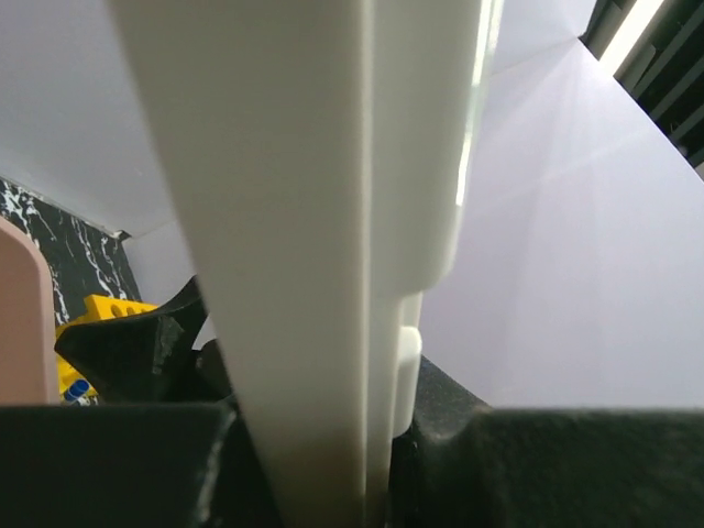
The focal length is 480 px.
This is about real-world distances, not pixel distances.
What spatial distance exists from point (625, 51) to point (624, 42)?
0.056 m

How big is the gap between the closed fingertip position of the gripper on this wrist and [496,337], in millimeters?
674

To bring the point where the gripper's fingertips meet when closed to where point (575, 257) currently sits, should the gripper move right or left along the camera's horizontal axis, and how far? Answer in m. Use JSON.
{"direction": "right", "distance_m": 0.375}

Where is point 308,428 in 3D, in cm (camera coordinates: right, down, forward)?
(-0.5, 2.0, 5.8)

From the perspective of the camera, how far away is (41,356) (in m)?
0.290

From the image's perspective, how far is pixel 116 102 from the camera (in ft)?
2.028

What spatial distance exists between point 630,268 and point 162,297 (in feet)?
2.624

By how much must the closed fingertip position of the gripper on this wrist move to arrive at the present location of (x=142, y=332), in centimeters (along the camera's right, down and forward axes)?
(-11.1, 1.5, 9.9)

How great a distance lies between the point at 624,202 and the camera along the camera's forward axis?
79.8 centimetres

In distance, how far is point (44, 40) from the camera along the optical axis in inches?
19.94

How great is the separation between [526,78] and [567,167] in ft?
0.632

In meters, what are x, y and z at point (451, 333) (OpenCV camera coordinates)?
(0.166, 0.116, 0.782)

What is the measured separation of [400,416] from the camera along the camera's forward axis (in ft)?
0.244

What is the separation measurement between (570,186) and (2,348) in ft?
2.674

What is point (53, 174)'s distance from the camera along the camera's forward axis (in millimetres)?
666

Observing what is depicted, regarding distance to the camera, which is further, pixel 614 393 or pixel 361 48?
pixel 614 393

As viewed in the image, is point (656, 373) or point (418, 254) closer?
point (418, 254)

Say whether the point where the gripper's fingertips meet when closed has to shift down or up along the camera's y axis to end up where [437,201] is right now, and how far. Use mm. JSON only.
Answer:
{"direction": "up", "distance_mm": 27}

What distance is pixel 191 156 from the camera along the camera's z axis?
0.042 metres

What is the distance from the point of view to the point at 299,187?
0.043 m

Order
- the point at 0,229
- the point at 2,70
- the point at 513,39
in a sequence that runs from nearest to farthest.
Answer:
the point at 0,229 → the point at 2,70 → the point at 513,39

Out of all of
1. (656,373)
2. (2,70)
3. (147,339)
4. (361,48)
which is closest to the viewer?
(361,48)

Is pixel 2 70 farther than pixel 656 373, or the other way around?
pixel 656 373

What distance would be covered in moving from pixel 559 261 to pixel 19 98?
0.787m

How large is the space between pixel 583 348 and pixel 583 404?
0.088 metres

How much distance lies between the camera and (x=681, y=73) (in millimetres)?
2173

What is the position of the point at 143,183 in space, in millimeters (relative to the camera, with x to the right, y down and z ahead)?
(-333, -130, 773)
